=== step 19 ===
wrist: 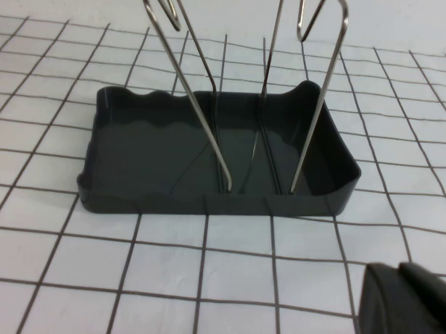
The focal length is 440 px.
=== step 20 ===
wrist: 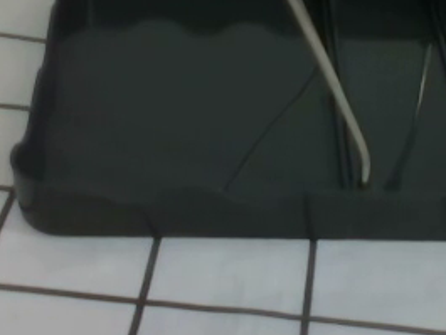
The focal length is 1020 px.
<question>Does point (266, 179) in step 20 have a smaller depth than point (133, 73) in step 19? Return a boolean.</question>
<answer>true</answer>
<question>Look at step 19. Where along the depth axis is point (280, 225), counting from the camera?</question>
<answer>around 33.9 cm</answer>
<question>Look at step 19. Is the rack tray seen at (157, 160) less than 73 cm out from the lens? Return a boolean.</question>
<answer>true</answer>
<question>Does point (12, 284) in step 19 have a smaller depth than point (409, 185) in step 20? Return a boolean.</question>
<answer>true</answer>
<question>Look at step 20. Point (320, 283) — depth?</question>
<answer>around 32.3 cm</answer>
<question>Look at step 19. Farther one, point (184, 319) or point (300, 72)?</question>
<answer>point (300, 72)</answer>
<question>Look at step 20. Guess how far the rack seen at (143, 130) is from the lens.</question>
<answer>around 37.3 cm</answer>
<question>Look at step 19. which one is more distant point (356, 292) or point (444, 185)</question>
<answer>point (444, 185)</answer>
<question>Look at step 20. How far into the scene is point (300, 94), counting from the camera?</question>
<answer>around 38.9 cm</answer>
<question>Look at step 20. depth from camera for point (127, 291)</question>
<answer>around 31.9 cm</answer>
